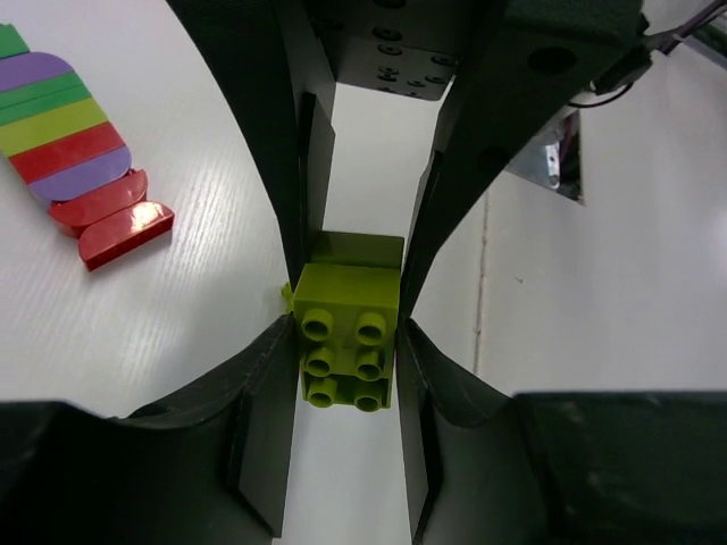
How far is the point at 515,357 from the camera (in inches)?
16.28

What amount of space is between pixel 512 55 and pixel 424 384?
0.205 feet

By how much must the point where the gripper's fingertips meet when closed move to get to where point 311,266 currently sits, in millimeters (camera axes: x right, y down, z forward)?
(-12, -21, -1)

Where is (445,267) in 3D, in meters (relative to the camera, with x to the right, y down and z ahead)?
(0.073, -0.005, 0.416)

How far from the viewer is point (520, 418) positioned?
3.8cm

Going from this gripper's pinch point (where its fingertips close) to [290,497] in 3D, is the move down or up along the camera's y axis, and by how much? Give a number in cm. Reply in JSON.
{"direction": "down", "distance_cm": 13.7}

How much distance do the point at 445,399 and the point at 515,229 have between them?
1.355 ft

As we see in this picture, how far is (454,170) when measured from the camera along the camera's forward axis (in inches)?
4.39

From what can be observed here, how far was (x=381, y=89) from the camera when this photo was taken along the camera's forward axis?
6.04 inches

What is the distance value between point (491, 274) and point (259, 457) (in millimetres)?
372

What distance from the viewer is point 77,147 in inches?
11.16

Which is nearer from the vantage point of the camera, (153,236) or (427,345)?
(427,345)

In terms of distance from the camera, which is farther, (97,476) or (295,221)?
(295,221)

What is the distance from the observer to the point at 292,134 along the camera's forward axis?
0.110 meters

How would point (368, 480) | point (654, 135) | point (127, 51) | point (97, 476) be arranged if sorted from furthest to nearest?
point (654, 135) → point (127, 51) → point (368, 480) → point (97, 476)

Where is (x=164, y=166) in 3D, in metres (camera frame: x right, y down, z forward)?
(-0.157, -0.082, 0.340)

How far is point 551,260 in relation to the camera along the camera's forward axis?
46.8cm

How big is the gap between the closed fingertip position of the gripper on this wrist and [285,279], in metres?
0.211

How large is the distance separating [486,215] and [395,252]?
32.5cm

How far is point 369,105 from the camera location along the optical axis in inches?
17.24

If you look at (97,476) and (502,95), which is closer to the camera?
(97,476)

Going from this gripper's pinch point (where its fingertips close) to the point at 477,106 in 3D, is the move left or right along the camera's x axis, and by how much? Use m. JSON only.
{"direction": "right", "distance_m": 0.029}

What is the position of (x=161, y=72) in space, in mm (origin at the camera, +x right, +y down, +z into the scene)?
(-169, -165, 363)

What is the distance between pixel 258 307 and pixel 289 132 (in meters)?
0.244

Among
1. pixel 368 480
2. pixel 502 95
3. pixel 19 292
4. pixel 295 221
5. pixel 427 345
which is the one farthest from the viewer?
pixel 368 480

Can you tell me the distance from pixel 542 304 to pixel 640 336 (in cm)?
13.8

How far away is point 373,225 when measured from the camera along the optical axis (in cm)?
39.8
